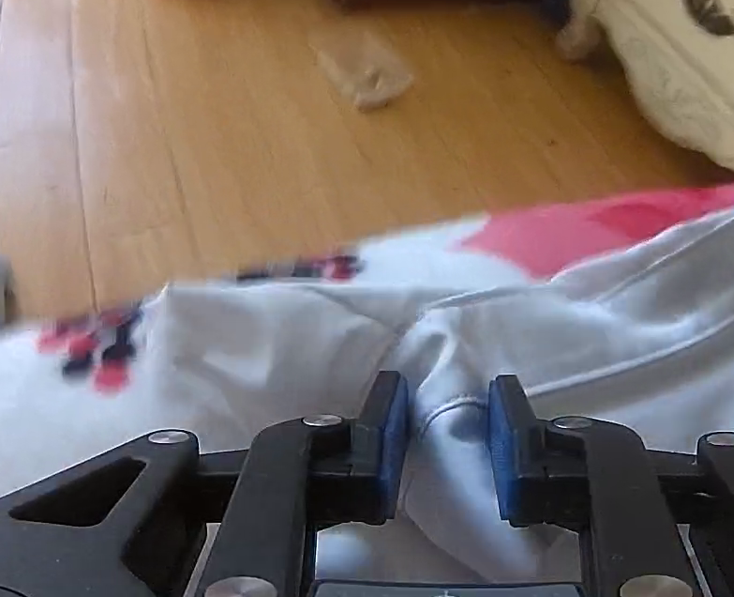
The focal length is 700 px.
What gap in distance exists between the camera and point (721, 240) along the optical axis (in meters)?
0.192

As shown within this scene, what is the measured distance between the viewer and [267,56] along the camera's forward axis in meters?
1.047

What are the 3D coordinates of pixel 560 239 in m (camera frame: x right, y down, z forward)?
(0.070, -0.021, 0.246)

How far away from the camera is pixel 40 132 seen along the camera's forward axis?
0.886 metres

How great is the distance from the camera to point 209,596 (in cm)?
6.5

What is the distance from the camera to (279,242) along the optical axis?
2.763 feet

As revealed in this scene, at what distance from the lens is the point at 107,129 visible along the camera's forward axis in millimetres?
910

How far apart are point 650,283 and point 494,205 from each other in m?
0.761

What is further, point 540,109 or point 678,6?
point 540,109

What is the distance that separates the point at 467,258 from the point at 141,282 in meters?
0.619

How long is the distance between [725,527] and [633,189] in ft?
3.294

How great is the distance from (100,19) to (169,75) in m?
0.210

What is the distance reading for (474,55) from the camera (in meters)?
1.132

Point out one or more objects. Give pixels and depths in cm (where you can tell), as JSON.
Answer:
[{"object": "wooden floor", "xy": [185, 116], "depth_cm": 94.4}, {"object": "white collared shirt", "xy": [644, 351]}]

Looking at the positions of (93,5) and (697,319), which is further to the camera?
(93,5)

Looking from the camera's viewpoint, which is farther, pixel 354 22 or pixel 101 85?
pixel 354 22

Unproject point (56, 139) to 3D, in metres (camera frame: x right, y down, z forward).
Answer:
(-0.434, -0.207, 0.883)

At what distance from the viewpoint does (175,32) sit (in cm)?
105.9
